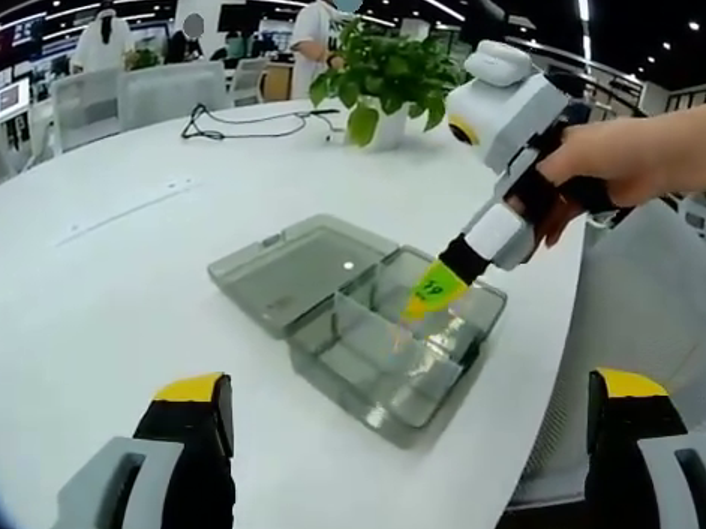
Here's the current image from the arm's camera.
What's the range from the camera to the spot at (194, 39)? Looks like 278.2 centimetres.
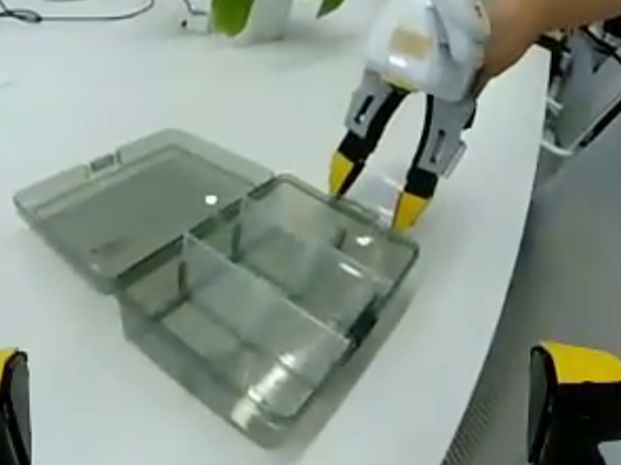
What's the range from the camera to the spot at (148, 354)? Looks like 23.5 centimetres.
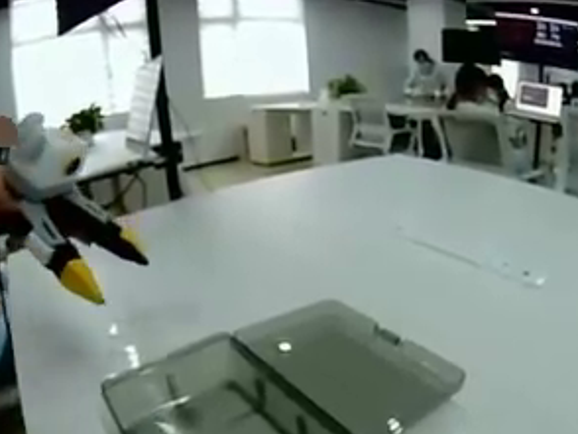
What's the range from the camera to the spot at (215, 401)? Looks like 31.0 centimetres.
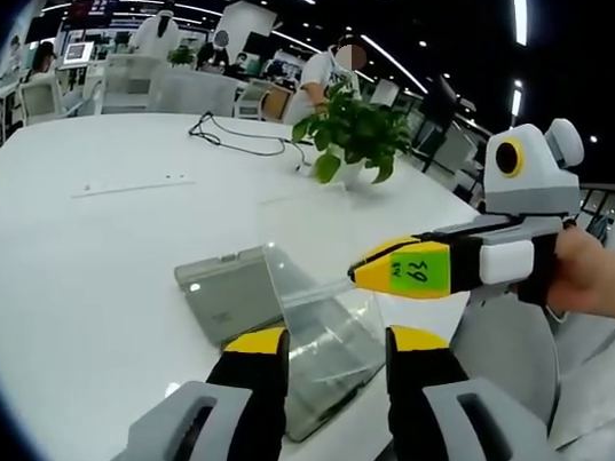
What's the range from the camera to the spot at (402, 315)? Looks like 36.9 centimetres.
